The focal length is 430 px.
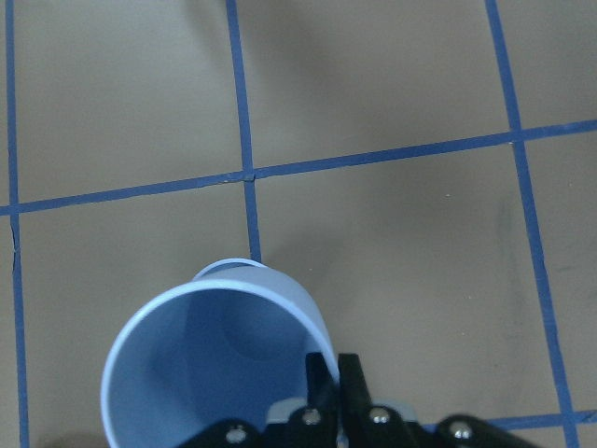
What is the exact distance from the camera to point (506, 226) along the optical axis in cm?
37.4

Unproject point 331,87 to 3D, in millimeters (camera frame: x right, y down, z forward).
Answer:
(29, -128, 407)

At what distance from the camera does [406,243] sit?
1.258 ft

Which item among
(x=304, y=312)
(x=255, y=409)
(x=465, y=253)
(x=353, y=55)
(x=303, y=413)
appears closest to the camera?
(x=303, y=413)

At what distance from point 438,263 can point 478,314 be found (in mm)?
53

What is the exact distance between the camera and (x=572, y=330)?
359 millimetres

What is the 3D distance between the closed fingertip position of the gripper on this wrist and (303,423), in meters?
0.052

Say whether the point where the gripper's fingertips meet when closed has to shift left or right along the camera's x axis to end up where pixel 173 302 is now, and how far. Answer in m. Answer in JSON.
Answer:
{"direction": "left", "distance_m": 0.065}

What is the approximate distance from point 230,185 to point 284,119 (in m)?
0.081

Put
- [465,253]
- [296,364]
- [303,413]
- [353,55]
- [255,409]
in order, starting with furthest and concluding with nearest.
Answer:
1. [353,55]
2. [465,253]
3. [296,364]
4. [255,409]
5. [303,413]

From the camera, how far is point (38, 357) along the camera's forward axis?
417 mm

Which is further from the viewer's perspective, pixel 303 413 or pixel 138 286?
pixel 138 286

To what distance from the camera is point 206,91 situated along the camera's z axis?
1.387 feet

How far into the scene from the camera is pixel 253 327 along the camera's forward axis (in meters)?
0.244

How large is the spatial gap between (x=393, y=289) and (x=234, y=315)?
18.1cm

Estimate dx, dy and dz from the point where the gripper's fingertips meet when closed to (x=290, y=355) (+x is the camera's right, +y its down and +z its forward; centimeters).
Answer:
(-1.7, 1.6, 8.5)

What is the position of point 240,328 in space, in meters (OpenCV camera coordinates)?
(-0.034, 0.059, 0.244)

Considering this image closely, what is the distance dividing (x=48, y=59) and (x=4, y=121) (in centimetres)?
8.0

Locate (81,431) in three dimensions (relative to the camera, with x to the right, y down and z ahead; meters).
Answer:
(-0.204, 0.194, 0.403)

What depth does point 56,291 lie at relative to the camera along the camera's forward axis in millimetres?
421

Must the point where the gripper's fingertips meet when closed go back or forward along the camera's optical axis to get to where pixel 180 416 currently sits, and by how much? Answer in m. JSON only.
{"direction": "forward", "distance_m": 0.022}

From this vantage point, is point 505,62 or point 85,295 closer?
point 505,62

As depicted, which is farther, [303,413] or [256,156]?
[256,156]

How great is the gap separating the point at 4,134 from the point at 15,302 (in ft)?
0.567

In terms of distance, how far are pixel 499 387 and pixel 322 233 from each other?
0.646 ft

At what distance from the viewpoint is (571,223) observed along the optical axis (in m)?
0.368

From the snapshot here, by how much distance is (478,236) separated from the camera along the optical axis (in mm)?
377
